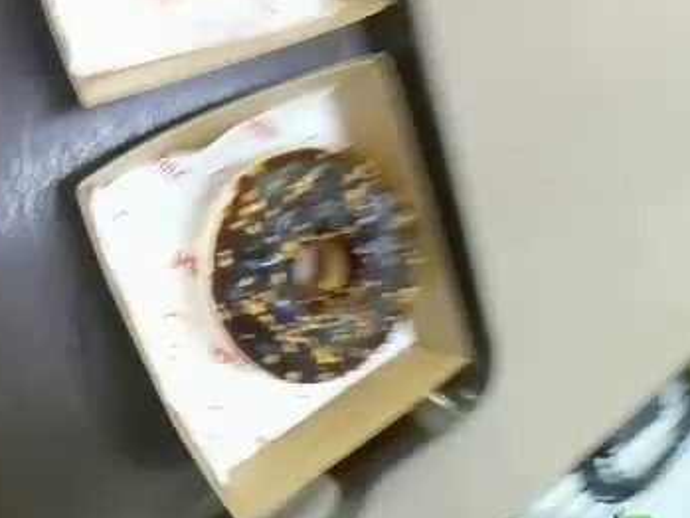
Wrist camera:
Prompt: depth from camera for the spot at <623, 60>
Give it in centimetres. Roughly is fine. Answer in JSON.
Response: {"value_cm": 41}

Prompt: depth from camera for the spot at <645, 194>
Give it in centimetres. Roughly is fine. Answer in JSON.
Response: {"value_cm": 44}

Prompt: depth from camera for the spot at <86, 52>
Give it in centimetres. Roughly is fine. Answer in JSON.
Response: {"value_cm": 24}

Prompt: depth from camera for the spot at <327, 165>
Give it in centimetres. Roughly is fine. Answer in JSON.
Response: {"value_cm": 28}

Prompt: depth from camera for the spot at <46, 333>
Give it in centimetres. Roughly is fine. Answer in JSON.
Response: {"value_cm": 26}

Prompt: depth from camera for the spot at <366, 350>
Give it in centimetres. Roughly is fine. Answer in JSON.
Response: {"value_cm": 29}

